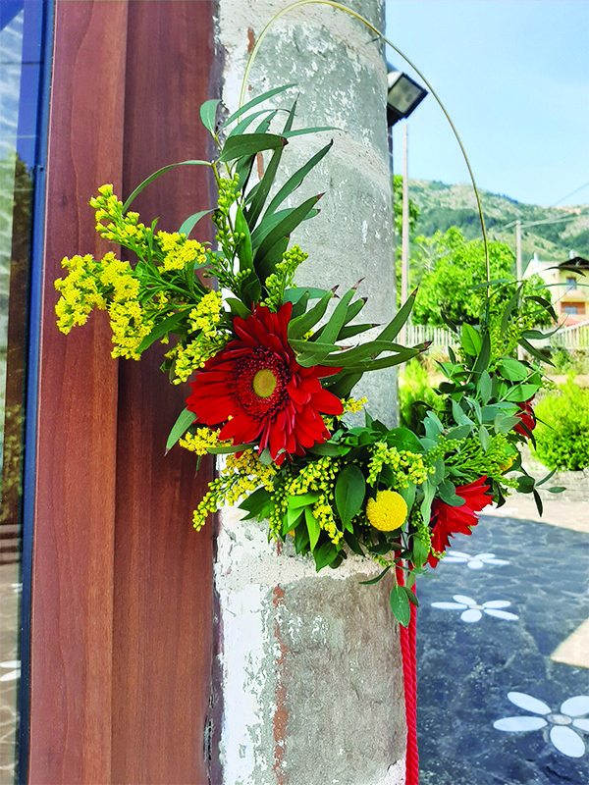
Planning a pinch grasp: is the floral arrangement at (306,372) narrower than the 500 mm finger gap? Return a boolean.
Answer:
true
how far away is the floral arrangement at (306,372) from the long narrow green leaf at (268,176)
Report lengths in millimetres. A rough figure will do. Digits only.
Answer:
139
